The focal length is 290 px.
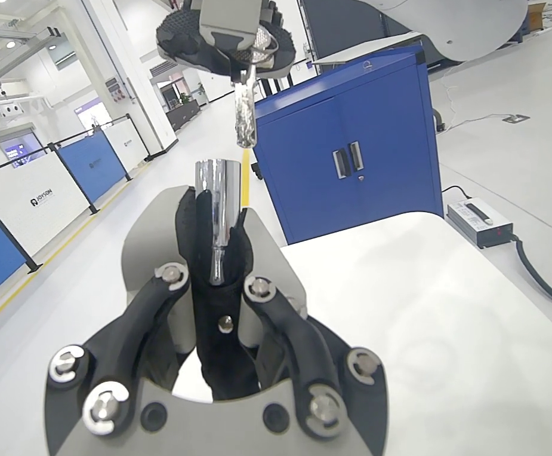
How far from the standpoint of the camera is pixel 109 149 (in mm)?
4509

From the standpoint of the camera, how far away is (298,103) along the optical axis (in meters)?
0.985

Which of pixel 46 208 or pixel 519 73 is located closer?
pixel 519 73

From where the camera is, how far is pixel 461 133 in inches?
86.92

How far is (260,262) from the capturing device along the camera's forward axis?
10.2 cm

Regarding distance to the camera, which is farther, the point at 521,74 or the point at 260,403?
the point at 521,74

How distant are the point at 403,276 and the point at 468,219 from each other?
107.7cm

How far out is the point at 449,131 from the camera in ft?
7.609

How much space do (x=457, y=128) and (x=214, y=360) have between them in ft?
8.882

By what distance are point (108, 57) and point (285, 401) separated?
6032mm

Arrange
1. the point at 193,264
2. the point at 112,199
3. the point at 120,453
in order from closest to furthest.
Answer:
1. the point at 120,453
2. the point at 193,264
3. the point at 112,199

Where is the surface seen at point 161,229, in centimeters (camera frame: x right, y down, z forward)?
(-4.1, 0.1, 9.8)

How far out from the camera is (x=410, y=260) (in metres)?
0.495

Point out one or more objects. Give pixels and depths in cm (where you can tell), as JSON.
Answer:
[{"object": "cable lock", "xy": [217, 184]}, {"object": "blue two-door metal cabinet", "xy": [350, 146], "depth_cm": 107.1}, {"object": "key", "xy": [246, 118]}]

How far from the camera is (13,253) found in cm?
252.1

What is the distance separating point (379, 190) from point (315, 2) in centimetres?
302.5

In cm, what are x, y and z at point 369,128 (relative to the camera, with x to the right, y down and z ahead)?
(32.0, -34.7, 104.8)

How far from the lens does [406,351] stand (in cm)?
37.2
